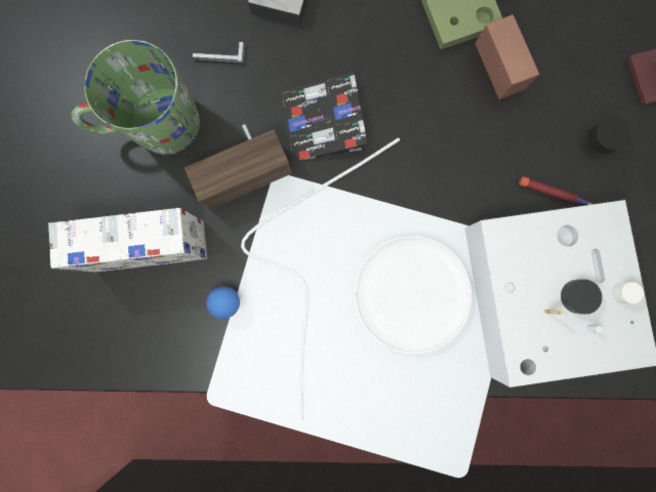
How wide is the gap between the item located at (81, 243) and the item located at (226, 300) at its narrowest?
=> About 41 millimeters
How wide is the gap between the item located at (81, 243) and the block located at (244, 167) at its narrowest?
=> About 17 millimeters
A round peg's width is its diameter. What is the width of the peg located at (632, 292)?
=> About 23 millimeters
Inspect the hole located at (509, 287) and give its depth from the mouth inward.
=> About 4 millimeters
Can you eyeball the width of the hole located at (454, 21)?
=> About 12 millimeters
